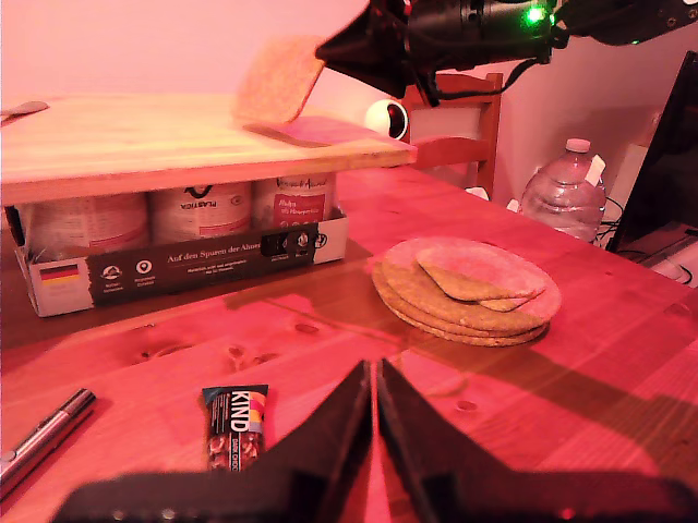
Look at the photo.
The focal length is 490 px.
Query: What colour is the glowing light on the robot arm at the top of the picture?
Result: Green
Query: Of the two, the spot at pixel (465, 147) and the snack bar @ (236, 425), which is closest to the camera?
Result: the snack bar @ (236, 425)
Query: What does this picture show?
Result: A robot gripper's view of a reddish-lit wooden table with a snack bar, a stack of flat round breads, a cardboard tray of cans under a wooden board, and another robot arm holding a piece of flatbread.
Query: What's the straight distance from the snack bar @ (236, 425) over to the pen @ (45, 436) (cm)?
Result: 11.2 centimeters
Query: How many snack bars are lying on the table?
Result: One
